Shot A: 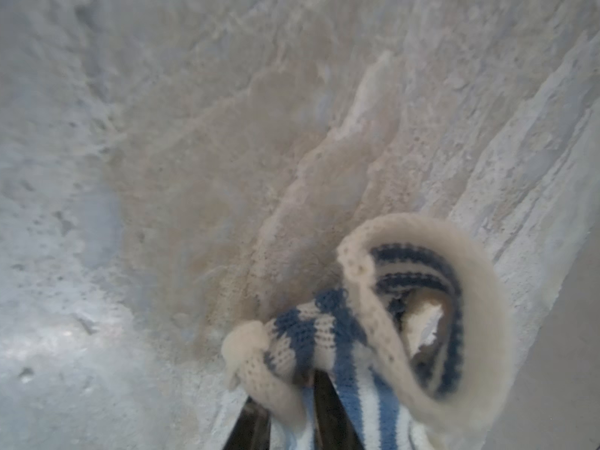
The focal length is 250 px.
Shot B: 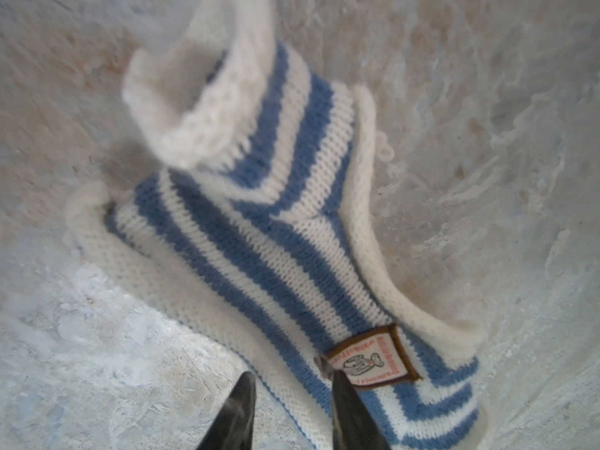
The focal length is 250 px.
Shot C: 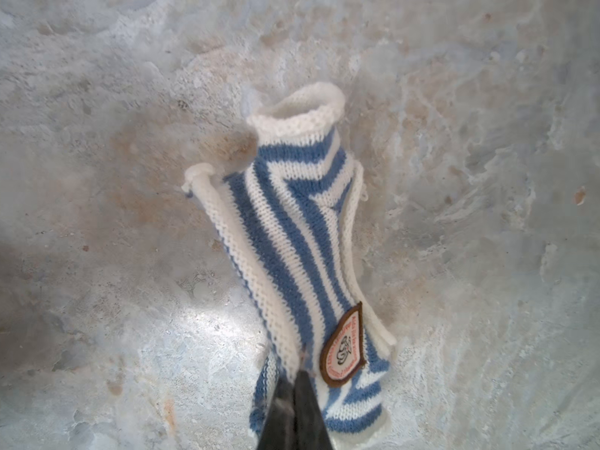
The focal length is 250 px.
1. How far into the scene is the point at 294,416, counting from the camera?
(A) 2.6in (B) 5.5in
A
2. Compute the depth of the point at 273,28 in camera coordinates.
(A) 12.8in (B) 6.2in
B
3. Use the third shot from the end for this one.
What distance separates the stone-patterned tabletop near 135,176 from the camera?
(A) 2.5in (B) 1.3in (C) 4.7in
A
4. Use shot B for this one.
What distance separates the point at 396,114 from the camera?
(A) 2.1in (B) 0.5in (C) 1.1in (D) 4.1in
D
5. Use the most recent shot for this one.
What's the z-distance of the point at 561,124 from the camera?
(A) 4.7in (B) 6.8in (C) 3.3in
B
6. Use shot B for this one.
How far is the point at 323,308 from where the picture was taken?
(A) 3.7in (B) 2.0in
A
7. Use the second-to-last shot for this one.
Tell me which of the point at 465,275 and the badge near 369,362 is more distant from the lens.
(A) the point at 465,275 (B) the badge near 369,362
A
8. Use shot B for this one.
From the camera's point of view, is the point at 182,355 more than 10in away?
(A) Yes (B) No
B
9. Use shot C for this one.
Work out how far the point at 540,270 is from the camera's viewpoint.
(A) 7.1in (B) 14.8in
A
